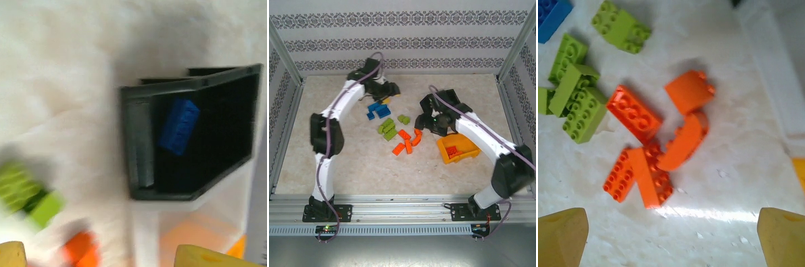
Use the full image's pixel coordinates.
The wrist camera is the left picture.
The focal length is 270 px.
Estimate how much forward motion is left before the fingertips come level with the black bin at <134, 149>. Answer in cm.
17.5 cm
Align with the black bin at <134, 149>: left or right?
Right
